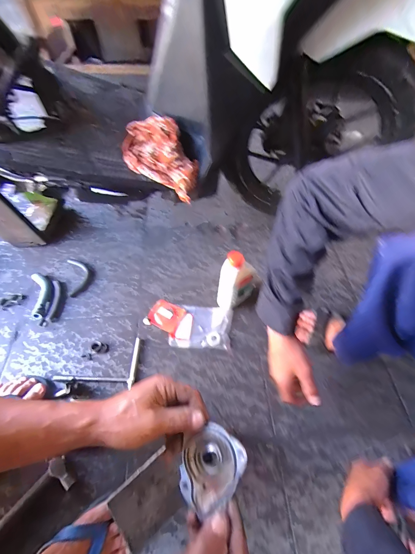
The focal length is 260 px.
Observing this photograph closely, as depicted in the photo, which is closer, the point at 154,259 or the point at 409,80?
the point at 409,80

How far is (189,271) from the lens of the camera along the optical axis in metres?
0.738

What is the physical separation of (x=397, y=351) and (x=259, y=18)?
617 millimetres

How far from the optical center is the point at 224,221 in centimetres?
88.7

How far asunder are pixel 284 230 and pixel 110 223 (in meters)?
0.664

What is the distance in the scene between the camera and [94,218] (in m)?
0.867

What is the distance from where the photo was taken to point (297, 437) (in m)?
0.530

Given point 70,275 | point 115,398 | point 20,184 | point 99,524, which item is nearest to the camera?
point 115,398

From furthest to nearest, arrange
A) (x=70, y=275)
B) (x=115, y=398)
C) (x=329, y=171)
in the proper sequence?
(x=70, y=275), (x=329, y=171), (x=115, y=398)

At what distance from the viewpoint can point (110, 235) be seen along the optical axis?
2.689 feet

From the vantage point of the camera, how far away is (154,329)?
0.647 meters

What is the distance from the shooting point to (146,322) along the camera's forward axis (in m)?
0.657

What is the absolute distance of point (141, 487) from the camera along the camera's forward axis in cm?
36.7

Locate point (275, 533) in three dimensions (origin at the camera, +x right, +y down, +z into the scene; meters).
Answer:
(0.120, 0.448, 0.448)

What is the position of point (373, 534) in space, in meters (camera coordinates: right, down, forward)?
(0.194, 0.300, 0.300)

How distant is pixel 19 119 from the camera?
0.676 metres

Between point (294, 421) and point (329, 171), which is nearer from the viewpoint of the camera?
point (329, 171)

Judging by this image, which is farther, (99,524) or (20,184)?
(20,184)

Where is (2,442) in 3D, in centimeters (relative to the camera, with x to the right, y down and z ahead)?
(-21.3, 17.1, 26.6)

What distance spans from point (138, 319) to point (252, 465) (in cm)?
40.5

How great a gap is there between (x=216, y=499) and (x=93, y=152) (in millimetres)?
596

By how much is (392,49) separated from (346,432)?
2.466 ft

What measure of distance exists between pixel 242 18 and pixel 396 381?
0.772m
